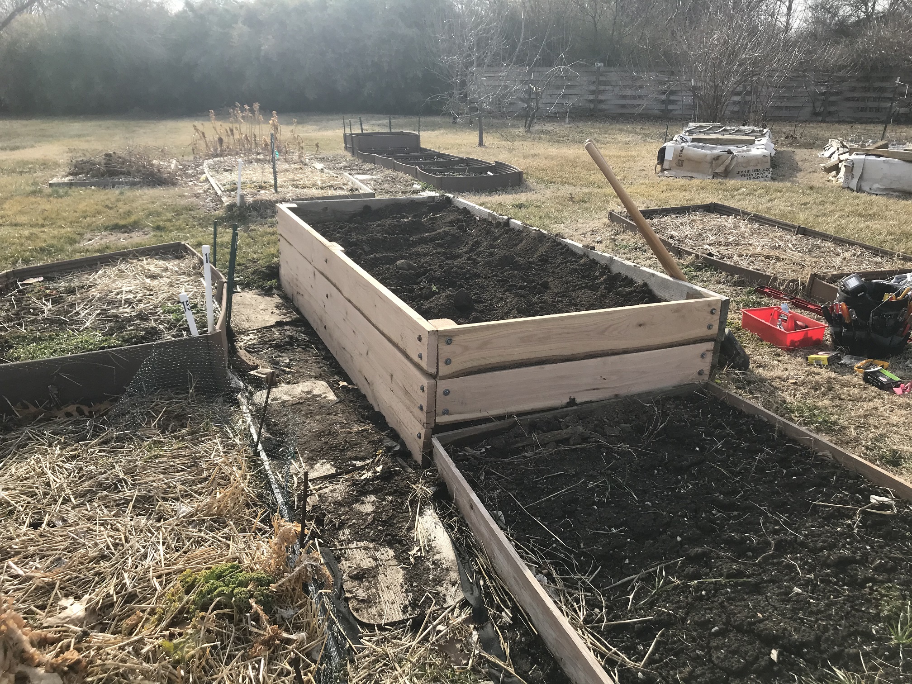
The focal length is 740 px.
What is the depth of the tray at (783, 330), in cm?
389.1
